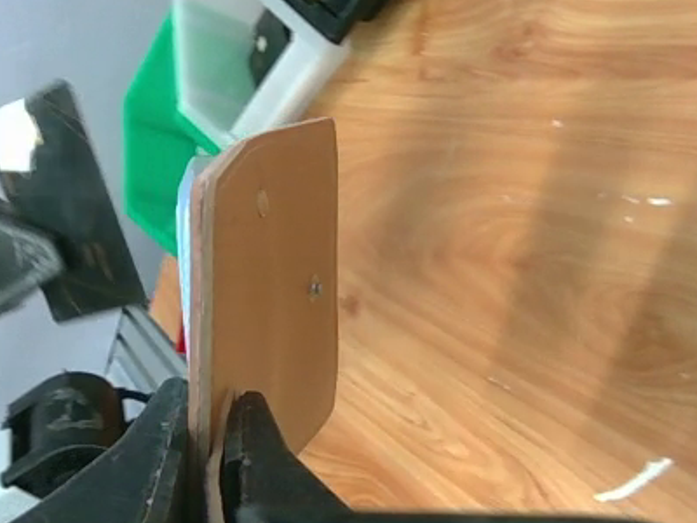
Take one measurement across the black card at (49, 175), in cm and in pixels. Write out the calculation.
True size ~ 8.5 cm
Edges: (23, 99), (98, 313)
Size in the image = sqrt((98 - 23)**2 + (313 - 99)**2) = 227 px
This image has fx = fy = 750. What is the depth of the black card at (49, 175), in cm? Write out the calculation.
Depth = focal length * true size / size in the image = 750 * 8.5 / 227 = 28.1 cm
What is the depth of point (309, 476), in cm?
9.7
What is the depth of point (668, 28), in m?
0.30
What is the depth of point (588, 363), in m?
0.30
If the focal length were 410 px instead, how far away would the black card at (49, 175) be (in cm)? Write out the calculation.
Depth = focal length * true size / size in the image = 410 * 8.5 / 227 = 15.4 cm
